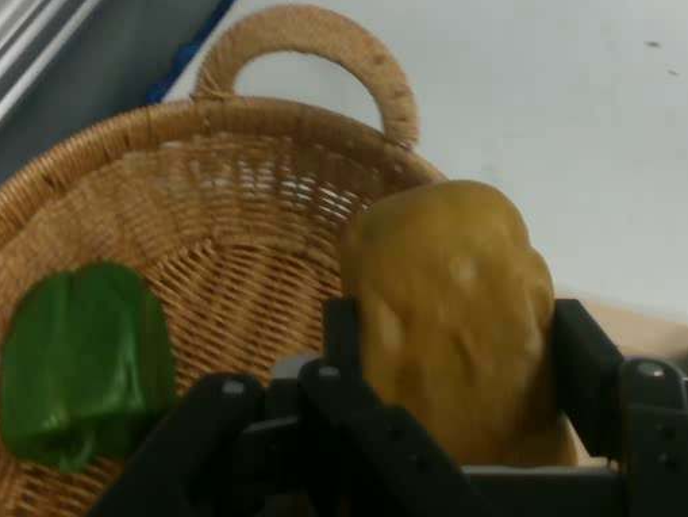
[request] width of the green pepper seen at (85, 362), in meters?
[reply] 0.073 metres
